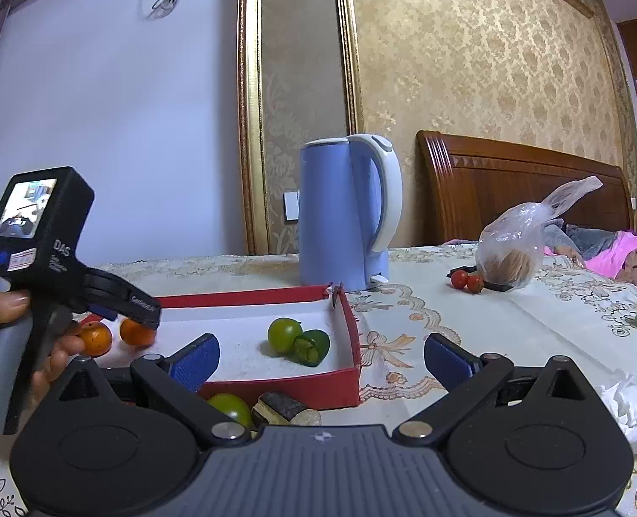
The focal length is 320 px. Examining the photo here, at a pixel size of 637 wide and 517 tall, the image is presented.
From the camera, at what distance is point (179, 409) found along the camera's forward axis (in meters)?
0.062

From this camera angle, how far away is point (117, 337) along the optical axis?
339 millimetres

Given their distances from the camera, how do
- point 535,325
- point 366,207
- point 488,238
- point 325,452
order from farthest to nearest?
point 366,207 > point 488,238 > point 535,325 > point 325,452

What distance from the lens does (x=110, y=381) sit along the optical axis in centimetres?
7.5

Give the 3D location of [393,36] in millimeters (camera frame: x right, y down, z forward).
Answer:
(294, -885, 1024)

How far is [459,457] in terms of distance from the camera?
0.148 feet

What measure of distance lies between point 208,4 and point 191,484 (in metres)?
1.391

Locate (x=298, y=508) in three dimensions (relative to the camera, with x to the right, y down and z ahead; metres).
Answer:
(-0.003, 0.038, 0.037)

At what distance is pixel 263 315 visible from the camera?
1.288 feet

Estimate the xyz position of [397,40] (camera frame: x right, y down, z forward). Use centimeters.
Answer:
(31.2, -87.1, 103.0)

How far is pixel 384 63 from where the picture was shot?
1040 millimetres

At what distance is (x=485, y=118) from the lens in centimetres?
117.0

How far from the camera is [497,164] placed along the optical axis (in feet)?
3.714

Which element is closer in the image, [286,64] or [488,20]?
[286,64]

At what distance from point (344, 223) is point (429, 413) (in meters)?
0.413

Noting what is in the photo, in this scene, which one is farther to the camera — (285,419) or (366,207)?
(366,207)

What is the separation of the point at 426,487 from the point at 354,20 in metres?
1.280

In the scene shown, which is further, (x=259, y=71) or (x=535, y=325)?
(x=259, y=71)

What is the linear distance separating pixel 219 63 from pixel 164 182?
475mm

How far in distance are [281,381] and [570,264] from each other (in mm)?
621

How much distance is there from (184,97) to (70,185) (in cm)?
99.8

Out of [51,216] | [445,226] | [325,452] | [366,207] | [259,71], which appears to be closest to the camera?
[325,452]

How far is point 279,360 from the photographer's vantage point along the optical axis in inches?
11.62
